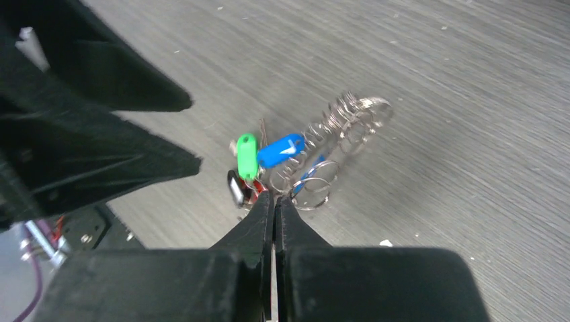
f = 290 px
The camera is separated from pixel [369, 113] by 0.271 metres.
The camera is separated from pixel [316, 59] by 0.290 metres.
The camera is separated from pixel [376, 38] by 0.270 metres.
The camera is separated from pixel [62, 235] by 0.399 metres.
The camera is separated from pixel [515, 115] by 0.232 metres.
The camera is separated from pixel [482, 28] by 0.241 metres.
